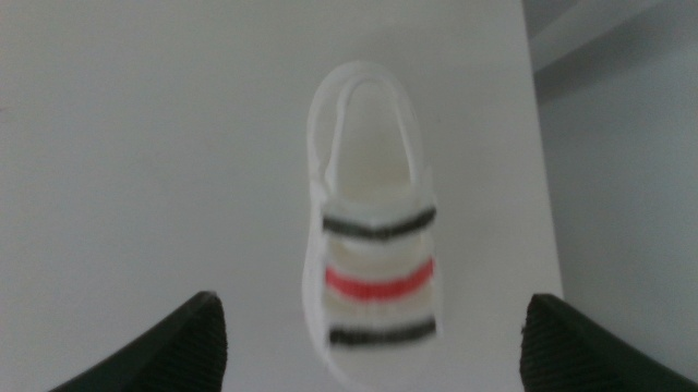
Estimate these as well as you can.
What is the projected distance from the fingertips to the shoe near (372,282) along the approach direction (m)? 0.052 metres.
